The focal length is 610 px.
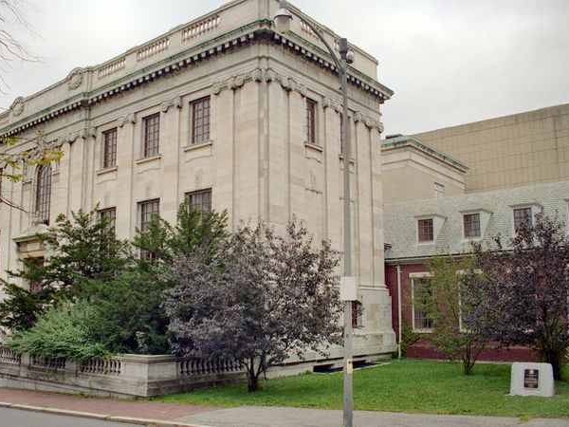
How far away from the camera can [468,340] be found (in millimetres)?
20953

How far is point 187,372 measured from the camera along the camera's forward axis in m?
19.1

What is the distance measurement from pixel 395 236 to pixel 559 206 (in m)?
7.95

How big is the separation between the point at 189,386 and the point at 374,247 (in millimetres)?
13415

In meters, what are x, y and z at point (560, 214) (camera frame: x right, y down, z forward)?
(12.54, 0.06, 28.21)

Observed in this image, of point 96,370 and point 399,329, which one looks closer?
point 96,370

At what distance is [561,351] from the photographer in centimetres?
1941

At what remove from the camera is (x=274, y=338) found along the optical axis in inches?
718

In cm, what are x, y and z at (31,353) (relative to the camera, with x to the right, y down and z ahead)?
(-948, 525, 2232)

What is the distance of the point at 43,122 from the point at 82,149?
460 cm

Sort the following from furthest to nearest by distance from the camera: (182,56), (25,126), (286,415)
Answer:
(25,126), (182,56), (286,415)

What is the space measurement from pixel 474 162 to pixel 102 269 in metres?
44.2

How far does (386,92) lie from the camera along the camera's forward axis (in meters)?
31.5

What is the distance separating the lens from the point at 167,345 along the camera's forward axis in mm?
19541

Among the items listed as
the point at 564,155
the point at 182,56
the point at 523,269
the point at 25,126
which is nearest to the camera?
the point at 523,269

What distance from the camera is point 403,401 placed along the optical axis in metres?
15.7

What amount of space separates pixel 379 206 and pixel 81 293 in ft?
48.8

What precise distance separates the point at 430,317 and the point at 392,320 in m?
8.22

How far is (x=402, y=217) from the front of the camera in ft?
111

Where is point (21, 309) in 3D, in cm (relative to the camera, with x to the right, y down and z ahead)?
(-1068, 391, 2413)

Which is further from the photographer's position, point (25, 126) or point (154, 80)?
point (25, 126)

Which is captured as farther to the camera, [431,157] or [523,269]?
[431,157]

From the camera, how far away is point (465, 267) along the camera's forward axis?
21.9 metres
